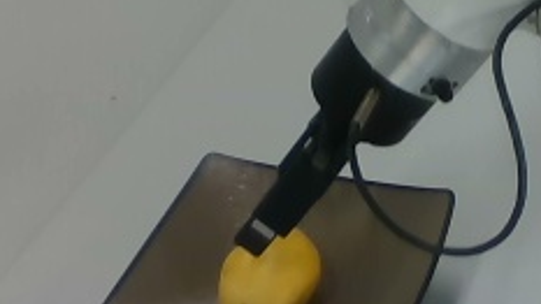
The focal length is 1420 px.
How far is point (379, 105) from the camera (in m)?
0.868
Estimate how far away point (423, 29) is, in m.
0.826
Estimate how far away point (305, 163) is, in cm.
87.0
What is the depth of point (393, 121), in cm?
87.8
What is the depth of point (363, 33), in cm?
85.1
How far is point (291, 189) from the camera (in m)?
0.881
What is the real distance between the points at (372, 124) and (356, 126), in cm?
1.1
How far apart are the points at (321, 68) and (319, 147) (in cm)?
5.0
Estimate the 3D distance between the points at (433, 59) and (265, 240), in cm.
17.5
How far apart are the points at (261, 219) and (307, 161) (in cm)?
5.2
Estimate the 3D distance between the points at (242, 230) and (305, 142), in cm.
7.4
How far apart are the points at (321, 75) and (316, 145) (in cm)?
4.4
